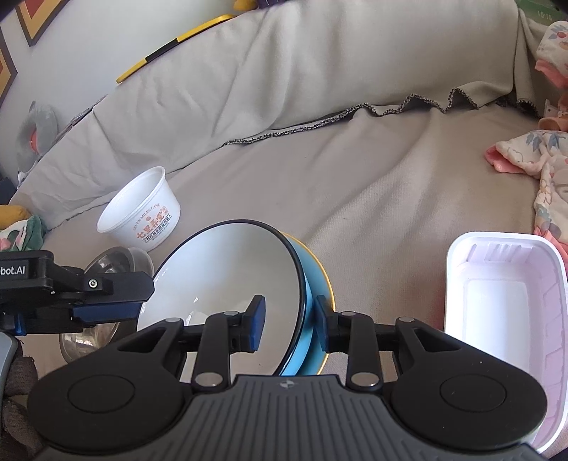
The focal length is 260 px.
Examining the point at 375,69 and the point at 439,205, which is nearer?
the point at 439,205

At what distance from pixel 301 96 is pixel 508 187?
40.6 cm

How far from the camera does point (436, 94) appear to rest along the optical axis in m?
0.397

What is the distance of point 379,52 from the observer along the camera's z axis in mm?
388

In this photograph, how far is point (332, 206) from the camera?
0.302m

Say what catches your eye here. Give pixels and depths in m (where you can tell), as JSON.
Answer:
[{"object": "white plastic tray", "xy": [504, 308], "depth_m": 0.160}, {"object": "yellow bowl", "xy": [328, 283]}, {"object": "sofa backrest", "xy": [284, 71], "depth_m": 0.440}, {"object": "blue bowl", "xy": [227, 270], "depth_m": 0.183}]

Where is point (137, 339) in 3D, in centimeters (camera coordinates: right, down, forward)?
(-4.9, 3.3, 7.2)

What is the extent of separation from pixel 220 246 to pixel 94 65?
101.9 cm

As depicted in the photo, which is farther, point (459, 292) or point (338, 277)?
point (338, 277)

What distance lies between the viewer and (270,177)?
15.52 inches

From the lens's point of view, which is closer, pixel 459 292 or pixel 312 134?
pixel 459 292

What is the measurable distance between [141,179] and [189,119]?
0.715ft

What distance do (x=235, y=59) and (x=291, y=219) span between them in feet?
1.254

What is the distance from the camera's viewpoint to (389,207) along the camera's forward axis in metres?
0.266

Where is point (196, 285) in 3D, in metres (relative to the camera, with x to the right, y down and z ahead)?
(-0.066, 0.034, 0.184)

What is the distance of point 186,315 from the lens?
0.176 m

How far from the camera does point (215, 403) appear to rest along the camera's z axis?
0.156ft

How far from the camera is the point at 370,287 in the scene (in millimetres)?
221
